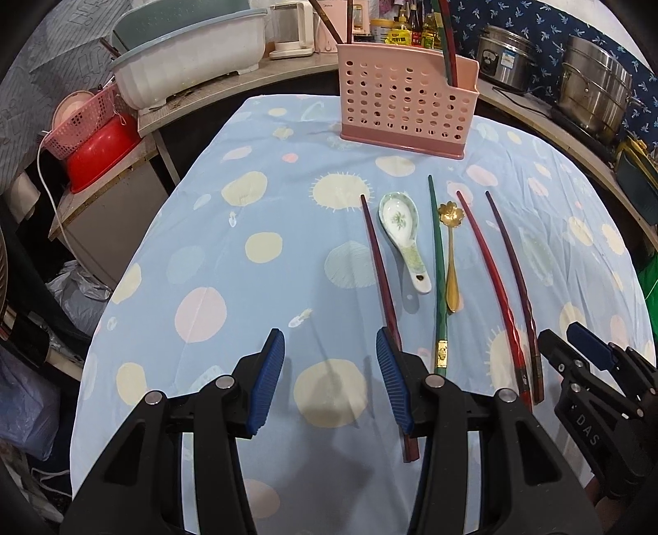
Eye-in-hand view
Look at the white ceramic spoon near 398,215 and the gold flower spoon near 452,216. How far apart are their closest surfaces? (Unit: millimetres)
24
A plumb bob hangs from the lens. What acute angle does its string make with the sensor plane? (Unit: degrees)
55
